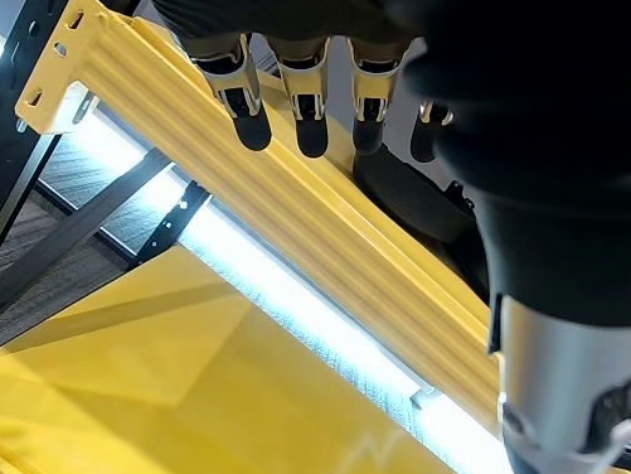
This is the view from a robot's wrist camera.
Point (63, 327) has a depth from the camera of 18.2 in.
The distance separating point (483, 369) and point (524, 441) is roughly 6.9 in.
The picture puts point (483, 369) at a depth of 9.2 in.
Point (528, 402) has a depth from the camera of 2.7 in.
